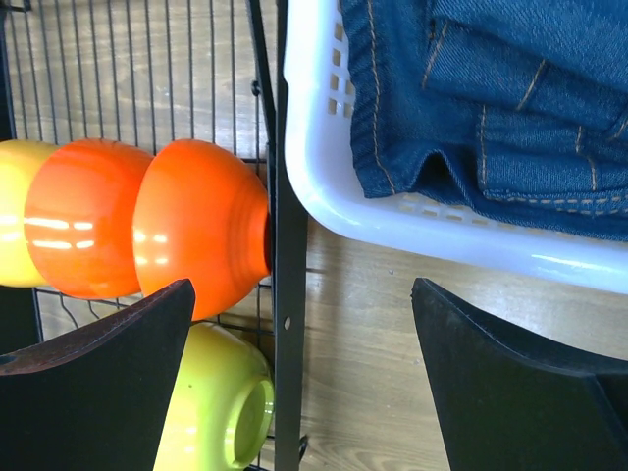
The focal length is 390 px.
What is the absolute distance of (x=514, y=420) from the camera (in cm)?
7.3

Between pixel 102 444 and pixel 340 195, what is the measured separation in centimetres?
11.9

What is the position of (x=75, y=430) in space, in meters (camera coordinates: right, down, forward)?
(-0.049, 0.039, 0.077)

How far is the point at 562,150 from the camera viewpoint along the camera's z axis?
0.156 m

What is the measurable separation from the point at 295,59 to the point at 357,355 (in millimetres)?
213

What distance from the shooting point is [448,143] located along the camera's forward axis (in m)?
0.190

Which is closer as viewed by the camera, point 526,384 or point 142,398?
point 526,384

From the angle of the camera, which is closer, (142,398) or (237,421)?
(142,398)

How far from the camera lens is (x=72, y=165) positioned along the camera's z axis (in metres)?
0.225

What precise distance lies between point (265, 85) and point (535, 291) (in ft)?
0.665

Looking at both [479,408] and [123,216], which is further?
[123,216]

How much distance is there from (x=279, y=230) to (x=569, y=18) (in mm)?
155

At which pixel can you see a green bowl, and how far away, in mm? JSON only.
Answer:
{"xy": [211, 402], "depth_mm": 227}

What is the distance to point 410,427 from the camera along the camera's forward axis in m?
0.287

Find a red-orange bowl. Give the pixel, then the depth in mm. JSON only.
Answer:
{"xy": [196, 235], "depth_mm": 194}

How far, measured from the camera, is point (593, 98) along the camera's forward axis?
134mm

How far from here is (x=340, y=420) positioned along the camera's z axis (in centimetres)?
30.7

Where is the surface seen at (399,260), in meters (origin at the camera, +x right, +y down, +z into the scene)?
(0.057, 0.016, 0.266)

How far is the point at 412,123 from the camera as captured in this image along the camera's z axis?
0.629ft
